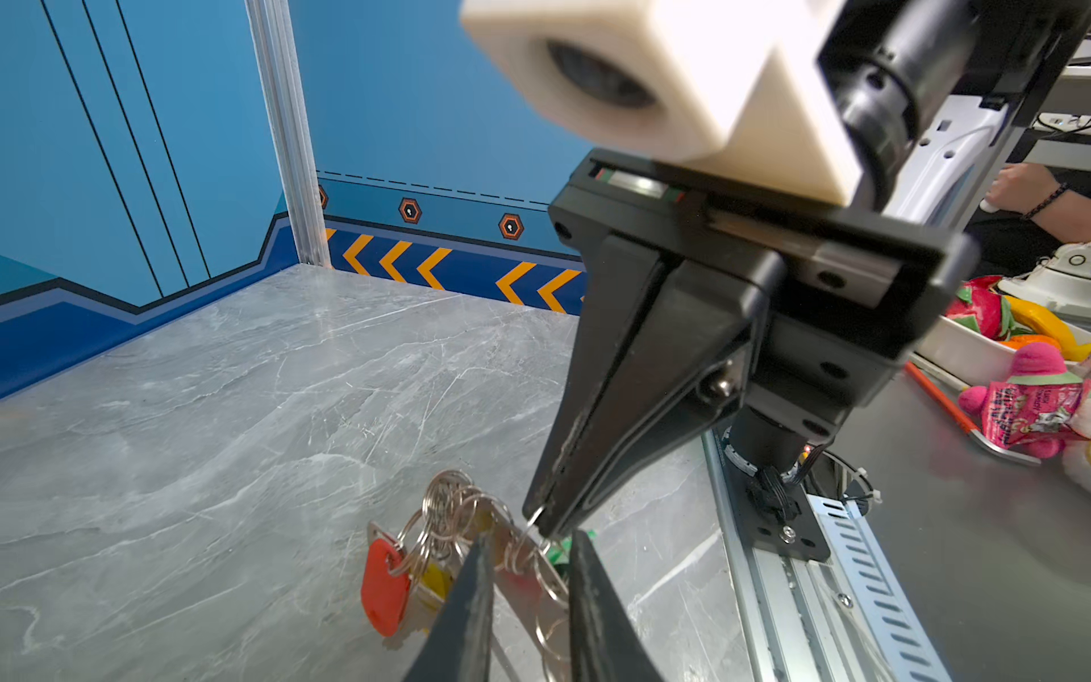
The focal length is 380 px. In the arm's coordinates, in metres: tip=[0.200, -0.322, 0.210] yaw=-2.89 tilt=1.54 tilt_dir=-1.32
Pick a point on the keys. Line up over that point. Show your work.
Keys: pixel (384, 584)
Going straight down, the gripper lands at: (528, 554)
Gap right in the picture ≈ -0.052 m
Gap up in the picture ≈ 0.032 m, ignoring height (the point only appears below the landing spot because of the viewpoint)
Picture right, in the arm's axes = (cos(yaw), sin(yaw)) = (cos(-2.89), sin(-2.89)) = (-0.969, -0.249)
Picture up, in the arm's axes = (-sin(yaw), cos(yaw)) = (0.249, -0.969)
Move = gap right · picture right + gap up · picture up = -0.052 · (-0.969, -0.249) + 0.032 · (0.249, -0.969) = (0.058, -0.018) m
Goal = tip + move = (0.200, -0.322) + (0.058, -0.018) = (0.258, -0.340) m
Length of the move = √(0.058² + (-0.018)²) = 0.061 m
Lined up before moving (within 0.02 m)? 0.061 ≥ 0.02, so no
